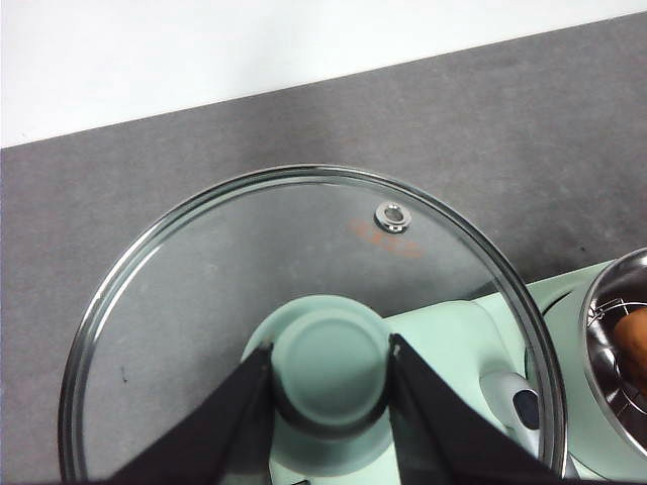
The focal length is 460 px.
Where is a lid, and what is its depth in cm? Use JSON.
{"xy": [163, 305], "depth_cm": 44.1}
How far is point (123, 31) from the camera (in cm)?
41.8
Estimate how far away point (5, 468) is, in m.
0.377
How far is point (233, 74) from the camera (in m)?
0.504
